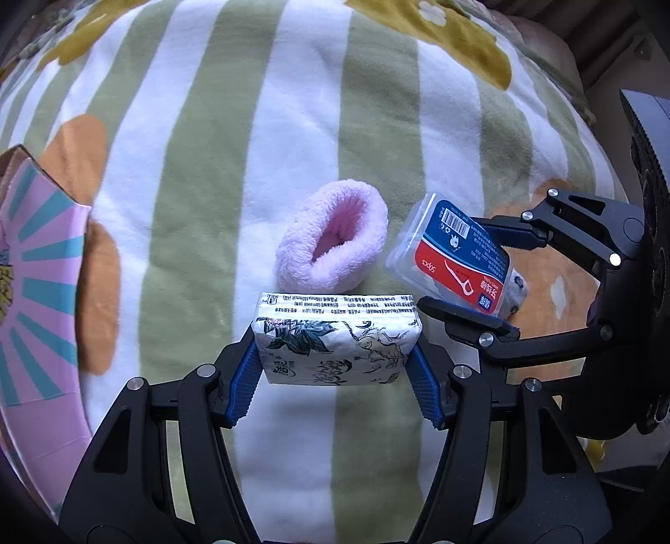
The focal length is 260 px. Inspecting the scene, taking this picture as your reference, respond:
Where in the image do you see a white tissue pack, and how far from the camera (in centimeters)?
[335, 339], 8.4 centimeters

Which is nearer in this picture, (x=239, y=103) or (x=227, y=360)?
(x=227, y=360)

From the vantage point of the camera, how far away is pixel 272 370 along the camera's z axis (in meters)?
0.10

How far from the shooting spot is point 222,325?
5.97 inches

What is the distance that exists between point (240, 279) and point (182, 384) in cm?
10.1

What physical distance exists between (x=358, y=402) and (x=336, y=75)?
26.2 cm

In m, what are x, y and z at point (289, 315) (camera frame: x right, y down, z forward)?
(-0.016, 0.020, 0.087)

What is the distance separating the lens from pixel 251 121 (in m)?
0.18

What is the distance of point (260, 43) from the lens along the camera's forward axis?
172 mm

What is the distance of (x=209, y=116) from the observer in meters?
0.17

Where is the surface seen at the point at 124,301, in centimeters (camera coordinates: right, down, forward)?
(-14.9, 3.2, 13.5)

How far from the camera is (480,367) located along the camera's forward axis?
98 mm

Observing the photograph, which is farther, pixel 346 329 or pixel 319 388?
pixel 319 388

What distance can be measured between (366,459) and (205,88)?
332mm

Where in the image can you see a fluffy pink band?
[335, 247]

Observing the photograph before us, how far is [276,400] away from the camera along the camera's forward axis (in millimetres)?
148

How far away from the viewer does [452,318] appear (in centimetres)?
12.0

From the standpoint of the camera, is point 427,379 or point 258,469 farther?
point 258,469

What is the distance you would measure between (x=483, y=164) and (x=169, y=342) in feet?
0.98
